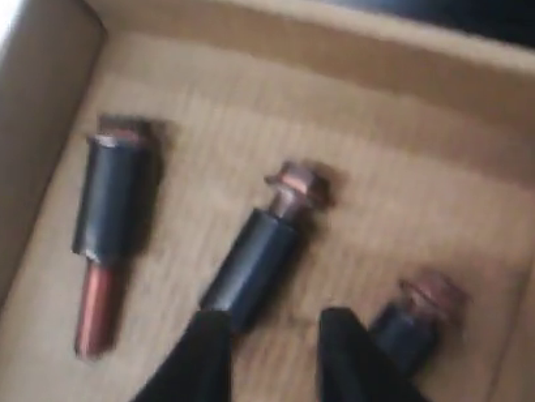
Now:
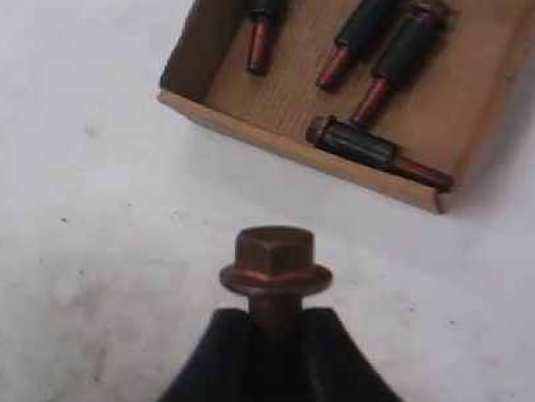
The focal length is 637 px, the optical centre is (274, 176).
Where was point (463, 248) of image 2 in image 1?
out of view
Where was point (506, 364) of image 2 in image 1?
out of view
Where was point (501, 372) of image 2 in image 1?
out of view
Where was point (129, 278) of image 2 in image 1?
out of view
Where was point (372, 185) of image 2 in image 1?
out of view
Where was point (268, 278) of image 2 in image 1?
moved
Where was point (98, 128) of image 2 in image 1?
out of view
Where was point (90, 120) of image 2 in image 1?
out of view
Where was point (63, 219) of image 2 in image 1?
out of view
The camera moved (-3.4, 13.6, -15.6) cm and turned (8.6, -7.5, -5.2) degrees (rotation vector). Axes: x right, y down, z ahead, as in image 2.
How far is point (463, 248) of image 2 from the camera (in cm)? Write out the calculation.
Match in image 1: out of view, so can't triangulate
Depth ≈ 29.7 cm
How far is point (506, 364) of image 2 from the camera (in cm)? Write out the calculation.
Match in image 1: out of view, so can't triangulate
Depth ≈ 27.9 cm
